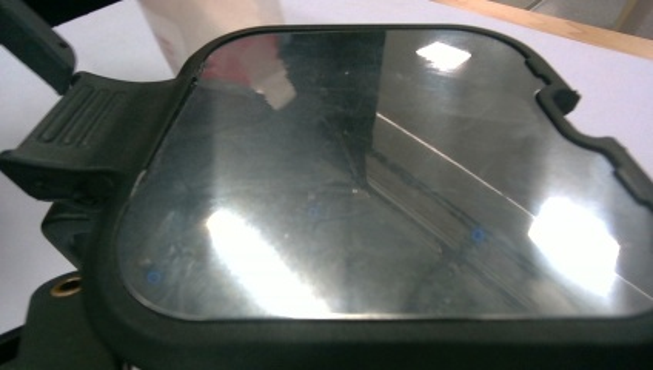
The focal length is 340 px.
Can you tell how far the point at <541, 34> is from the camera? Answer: Around 29.5 centimetres
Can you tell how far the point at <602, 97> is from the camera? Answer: Around 23.4 centimetres
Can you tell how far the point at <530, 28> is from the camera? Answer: Around 30.9 centimetres
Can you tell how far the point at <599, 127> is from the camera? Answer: Around 21.6 centimetres
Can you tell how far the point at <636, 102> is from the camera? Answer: Around 22.7 centimetres
